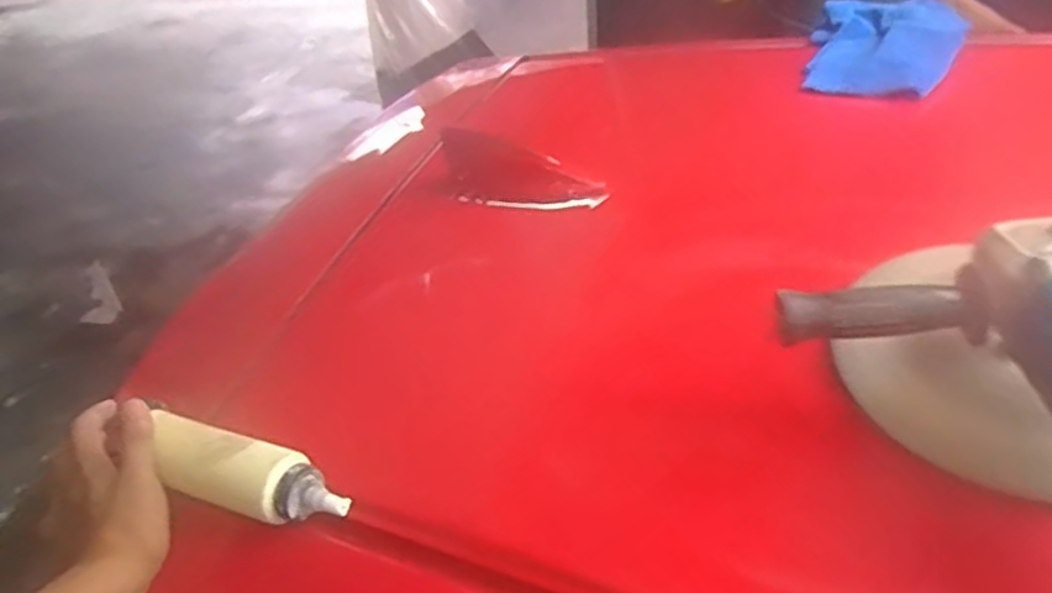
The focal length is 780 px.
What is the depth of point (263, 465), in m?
0.564
